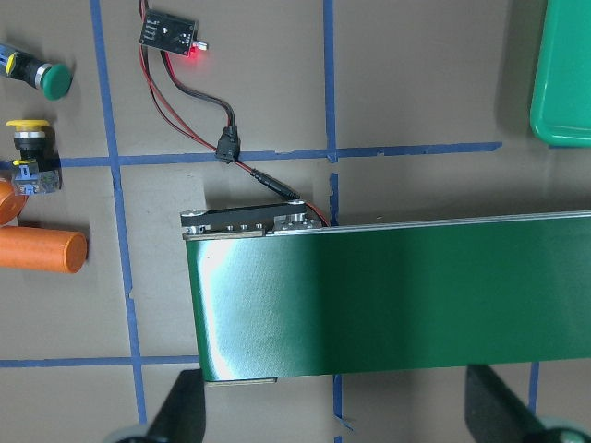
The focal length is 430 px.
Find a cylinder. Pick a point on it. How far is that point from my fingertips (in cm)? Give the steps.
Where the fingertips would meet: at (331, 376), depth ≈ 16.0 cm
Cylinder: at (28, 248), depth ≈ 45.9 cm
Forward = object depth - fingertip depth = 45.9 - 16.0 = 29.9 cm
Right of the fingertips ≈ -30.4 cm
Down from the fingertips ≈ -2.8 cm
Distance = √(forward² + right² + down²) = √(29.9² + (-30.4)² + (-2.8)²) = 42.7 cm
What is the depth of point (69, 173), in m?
0.481
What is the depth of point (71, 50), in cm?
45.4
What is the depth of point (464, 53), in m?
0.453
